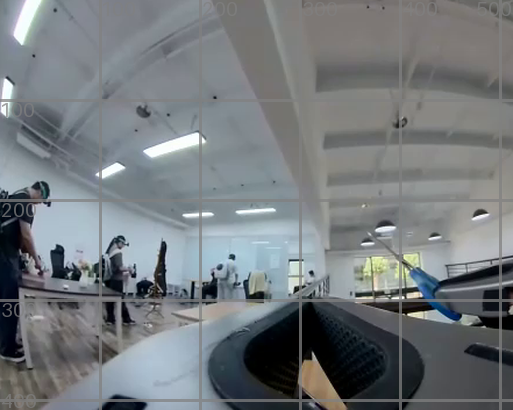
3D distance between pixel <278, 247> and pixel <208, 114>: 4.12 m
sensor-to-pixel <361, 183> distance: 4.03 m
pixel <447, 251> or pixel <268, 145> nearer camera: pixel <268, 145>
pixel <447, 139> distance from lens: 2.15 m
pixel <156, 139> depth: 3.61 m
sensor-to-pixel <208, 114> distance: 2.96 m
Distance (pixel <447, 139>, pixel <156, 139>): 6.12 m
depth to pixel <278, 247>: 5.47 m
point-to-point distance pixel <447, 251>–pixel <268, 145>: 7.90 m
